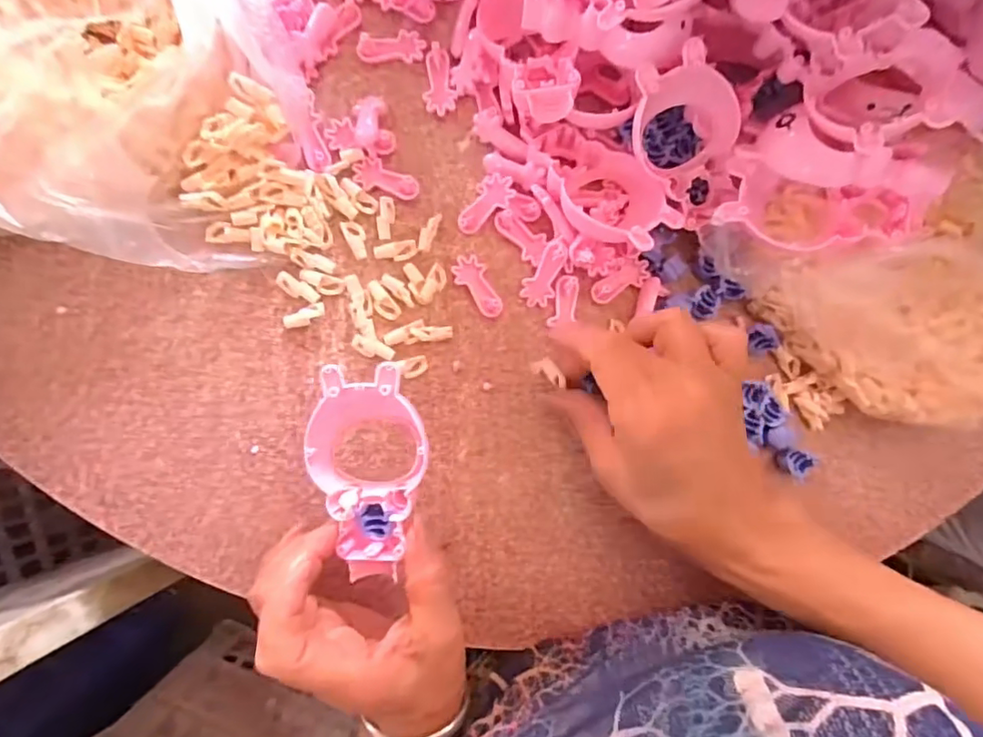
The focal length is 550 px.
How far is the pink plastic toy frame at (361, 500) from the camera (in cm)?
26.8
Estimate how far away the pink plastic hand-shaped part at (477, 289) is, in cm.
32.8
